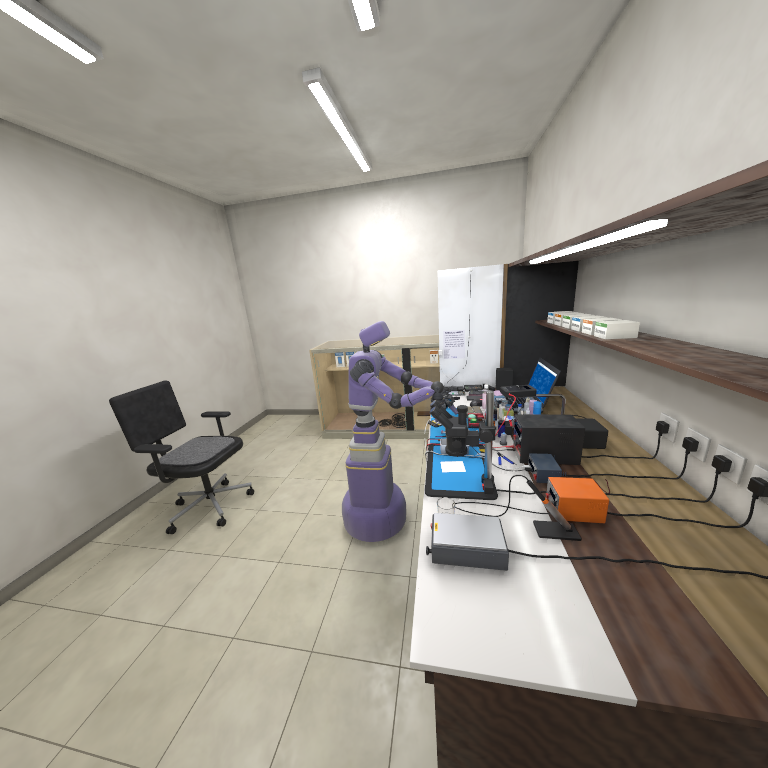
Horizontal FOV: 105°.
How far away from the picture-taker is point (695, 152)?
3.123 feet

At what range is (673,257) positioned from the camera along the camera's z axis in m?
1.05

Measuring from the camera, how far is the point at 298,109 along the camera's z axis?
1792mm

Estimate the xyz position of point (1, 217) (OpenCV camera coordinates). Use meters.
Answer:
(-2.164, -0.942, 1.653)

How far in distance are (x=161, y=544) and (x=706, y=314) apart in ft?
9.84

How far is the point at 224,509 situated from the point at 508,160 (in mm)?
3927

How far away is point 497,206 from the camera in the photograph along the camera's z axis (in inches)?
113.34

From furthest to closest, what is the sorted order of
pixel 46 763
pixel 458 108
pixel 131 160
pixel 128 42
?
pixel 131 160
pixel 458 108
pixel 128 42
pixel 46 763

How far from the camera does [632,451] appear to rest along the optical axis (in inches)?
47.18

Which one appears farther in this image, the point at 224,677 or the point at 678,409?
the point at 224,677

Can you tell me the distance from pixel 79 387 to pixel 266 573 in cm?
178.7

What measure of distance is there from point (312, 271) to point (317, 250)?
0.23 metres

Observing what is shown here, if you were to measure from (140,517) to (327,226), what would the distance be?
125.12 inches

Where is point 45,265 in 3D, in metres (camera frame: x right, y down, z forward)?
(-2.123, -0.743, 1.833)

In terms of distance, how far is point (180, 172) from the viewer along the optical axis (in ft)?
8.13

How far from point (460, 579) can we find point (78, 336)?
2.72 metres

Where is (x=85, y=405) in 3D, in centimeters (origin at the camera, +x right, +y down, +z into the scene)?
(-206.6, 14.9, 202.3)

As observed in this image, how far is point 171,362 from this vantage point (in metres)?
2.67

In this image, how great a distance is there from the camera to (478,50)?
1.46 m

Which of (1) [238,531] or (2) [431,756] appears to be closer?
(2) [431,756]

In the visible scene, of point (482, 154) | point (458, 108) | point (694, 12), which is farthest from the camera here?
point (482, 154)

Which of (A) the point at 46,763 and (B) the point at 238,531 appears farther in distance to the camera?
(B) the point at 238,531

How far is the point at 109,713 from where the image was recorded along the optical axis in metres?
1.14
